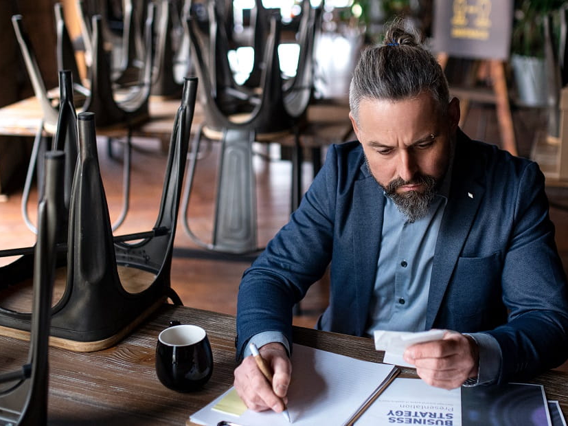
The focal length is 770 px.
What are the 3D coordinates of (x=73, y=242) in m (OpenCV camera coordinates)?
(-0.33, 0.05, 1.22)

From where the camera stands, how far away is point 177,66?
414 centimetres

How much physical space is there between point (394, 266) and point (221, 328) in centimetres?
40

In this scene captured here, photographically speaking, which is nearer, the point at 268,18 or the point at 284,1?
the point at 268,18

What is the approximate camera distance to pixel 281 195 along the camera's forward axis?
4712 mm

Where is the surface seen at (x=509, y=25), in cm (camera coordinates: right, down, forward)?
(106, -88, 360)

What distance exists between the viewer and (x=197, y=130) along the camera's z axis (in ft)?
10.5

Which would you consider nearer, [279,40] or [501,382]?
[501,382]

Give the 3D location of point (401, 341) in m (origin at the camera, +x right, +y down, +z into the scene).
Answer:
(0.17, 0.18, 1.09)

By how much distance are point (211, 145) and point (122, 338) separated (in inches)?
176

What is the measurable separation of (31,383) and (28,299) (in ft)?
1.57

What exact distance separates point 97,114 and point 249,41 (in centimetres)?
349

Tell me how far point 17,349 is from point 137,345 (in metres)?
0.20

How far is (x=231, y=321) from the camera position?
1.45 meters

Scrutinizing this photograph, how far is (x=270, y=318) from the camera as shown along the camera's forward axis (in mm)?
1365

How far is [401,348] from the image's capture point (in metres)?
1.12

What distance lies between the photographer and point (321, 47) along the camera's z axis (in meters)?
9.46

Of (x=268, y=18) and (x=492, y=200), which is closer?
(x=492, y=200)

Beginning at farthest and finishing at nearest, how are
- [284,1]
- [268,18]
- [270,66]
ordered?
[284,1] > [268,18] > [270,66]

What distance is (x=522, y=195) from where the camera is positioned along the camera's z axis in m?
1.49

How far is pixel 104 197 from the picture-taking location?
47.9 inches

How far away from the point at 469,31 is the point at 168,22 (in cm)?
145

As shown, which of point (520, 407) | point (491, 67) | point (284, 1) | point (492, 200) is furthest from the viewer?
point (284, 1)
